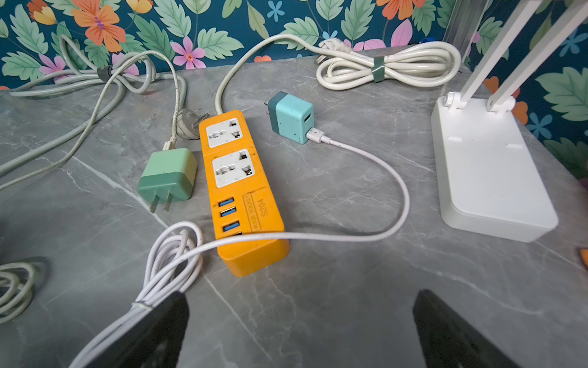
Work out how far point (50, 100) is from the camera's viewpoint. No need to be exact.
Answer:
15 inches
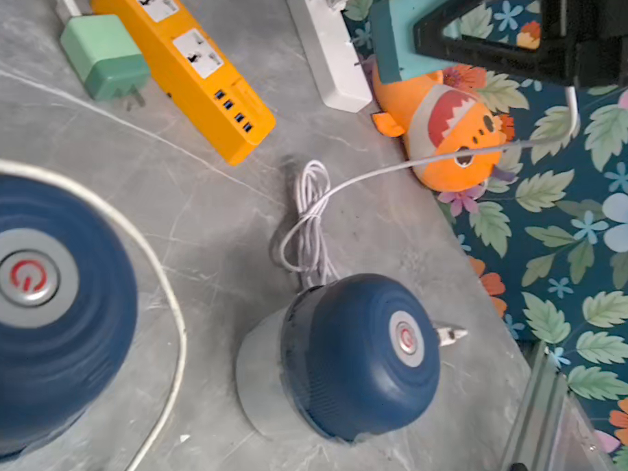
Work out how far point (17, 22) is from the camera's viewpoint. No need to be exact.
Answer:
12 inches
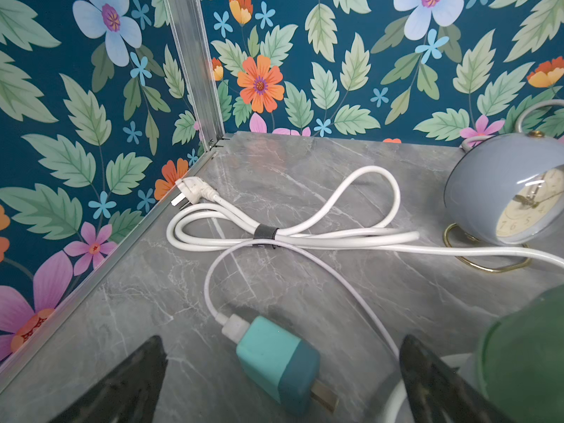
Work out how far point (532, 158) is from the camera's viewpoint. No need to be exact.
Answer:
7 inches
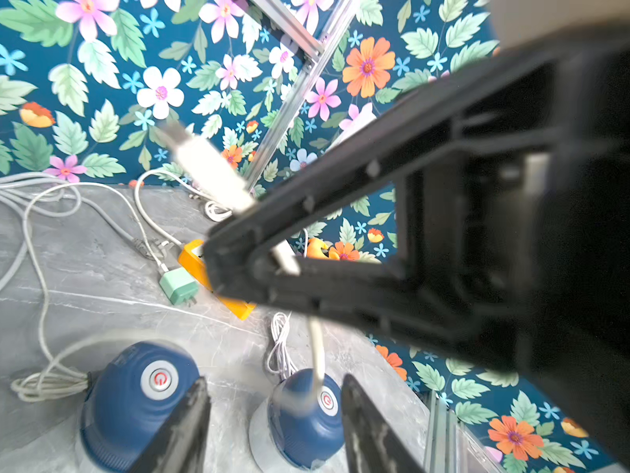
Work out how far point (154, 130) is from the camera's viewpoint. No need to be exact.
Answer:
19 inches
